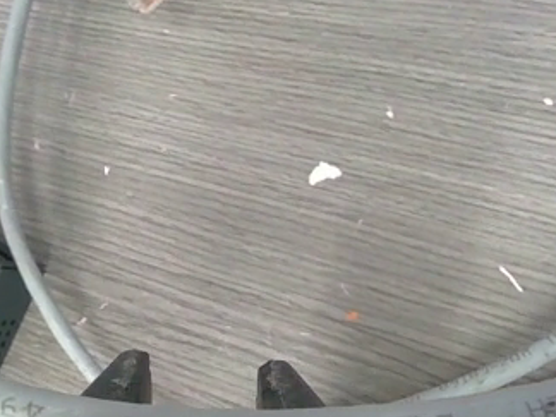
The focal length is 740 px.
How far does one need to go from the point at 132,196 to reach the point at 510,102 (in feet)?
0.423

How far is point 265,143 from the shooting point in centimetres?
25.0

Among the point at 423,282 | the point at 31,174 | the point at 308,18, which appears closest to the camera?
the point at 423,282

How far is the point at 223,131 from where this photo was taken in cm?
25.6

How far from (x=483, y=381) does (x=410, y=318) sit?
0.028 m

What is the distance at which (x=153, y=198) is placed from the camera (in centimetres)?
26.3

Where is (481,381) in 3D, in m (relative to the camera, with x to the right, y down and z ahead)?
(0.058, 0.050, 0.215)

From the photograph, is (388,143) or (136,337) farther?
(136,337)

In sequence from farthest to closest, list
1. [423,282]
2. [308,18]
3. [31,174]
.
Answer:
1. [31,174]
2. [308,18]
3. [423,282]

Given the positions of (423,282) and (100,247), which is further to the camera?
(100,247)

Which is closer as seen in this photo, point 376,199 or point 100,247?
point 376,199

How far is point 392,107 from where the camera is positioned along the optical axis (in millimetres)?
236

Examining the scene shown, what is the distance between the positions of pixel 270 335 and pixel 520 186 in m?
0.089

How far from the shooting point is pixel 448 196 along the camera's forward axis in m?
0.227

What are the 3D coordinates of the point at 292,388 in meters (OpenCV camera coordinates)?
(0.002, 0.029, 0.116)

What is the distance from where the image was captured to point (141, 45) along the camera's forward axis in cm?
27.2

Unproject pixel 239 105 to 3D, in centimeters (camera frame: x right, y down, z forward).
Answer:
(-1.4, -3.4, 25.5)

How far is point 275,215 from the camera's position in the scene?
0.807 feet

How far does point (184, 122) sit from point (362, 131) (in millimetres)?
64

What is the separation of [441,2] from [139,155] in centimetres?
11.2

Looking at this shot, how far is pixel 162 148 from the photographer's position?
26.4 cm

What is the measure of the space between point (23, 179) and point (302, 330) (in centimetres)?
12.8

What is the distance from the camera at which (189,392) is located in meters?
0.250
